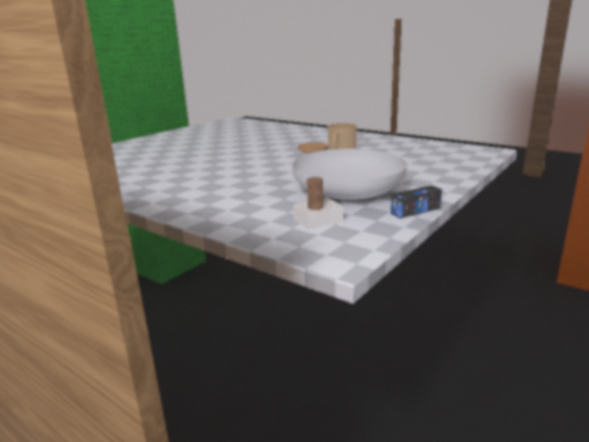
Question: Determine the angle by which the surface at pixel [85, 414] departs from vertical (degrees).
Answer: 0 degrees

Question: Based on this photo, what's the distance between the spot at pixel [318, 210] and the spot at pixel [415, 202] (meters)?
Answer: 0.195 m

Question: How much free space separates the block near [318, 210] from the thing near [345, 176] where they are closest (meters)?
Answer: 0.016 m

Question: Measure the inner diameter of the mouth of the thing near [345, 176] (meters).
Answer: 0.252 m

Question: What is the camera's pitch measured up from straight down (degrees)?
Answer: 67 degrees

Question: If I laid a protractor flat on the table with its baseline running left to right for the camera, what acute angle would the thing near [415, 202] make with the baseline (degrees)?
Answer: 26 degrees

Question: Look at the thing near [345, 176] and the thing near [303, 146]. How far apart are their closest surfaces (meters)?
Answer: 0.224 m

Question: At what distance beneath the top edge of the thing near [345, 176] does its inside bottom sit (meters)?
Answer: 0.064 m

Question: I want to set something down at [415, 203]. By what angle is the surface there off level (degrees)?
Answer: 89 degrees

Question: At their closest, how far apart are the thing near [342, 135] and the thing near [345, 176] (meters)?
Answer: 0.160 m

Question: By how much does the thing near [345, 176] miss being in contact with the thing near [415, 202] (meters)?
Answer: 0.038 m

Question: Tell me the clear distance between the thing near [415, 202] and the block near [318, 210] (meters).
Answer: 0.101 m

